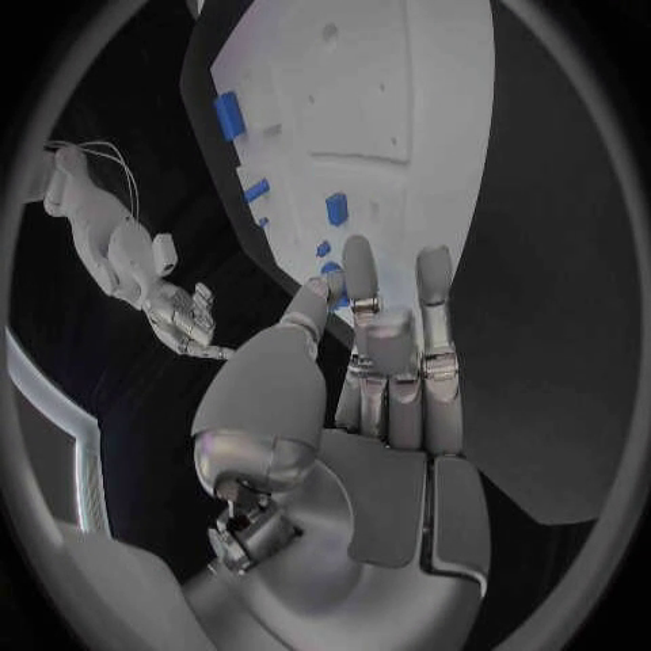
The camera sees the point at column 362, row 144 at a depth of 10.5 centimetres.
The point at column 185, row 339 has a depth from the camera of 27.9 centimetres.
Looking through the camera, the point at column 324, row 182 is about 15.6 centimetres away.
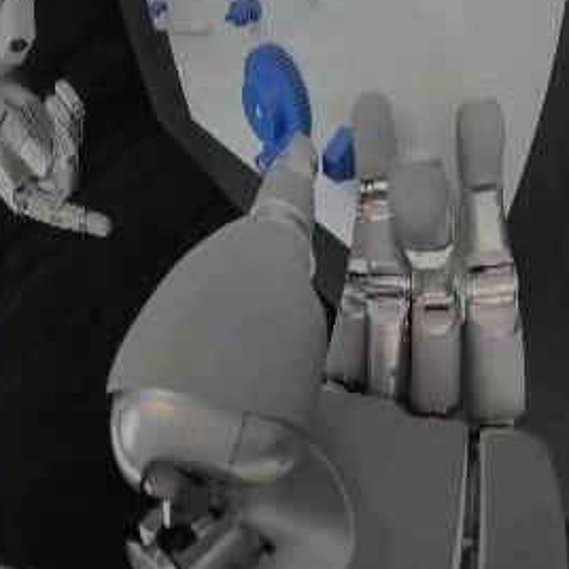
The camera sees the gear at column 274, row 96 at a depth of 14.8 centimetres.
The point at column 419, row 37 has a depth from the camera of 8.2 centimetres.
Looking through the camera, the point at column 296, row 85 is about 14.0 centimetres away.
